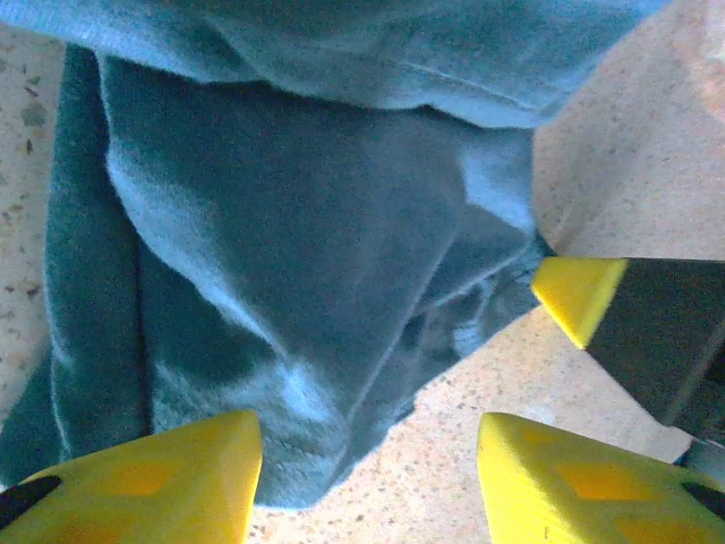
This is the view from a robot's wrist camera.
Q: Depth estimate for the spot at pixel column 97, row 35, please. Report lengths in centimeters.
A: 7.4
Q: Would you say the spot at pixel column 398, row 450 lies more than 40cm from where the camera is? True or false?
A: false
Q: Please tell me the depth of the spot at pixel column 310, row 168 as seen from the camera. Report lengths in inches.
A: 3.9
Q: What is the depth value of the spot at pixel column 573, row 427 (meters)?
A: 0.316
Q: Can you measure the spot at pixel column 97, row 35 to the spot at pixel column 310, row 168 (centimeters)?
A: 4.5
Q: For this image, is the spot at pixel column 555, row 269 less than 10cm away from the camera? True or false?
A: false
